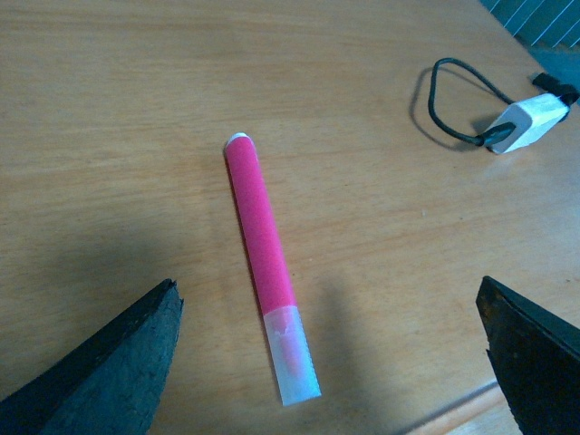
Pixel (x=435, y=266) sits 0.201 meters from the camera.
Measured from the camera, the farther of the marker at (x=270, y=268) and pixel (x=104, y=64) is pixel (x=104, y=64).
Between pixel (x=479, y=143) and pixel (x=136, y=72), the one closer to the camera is pixel (x=136, y=72).
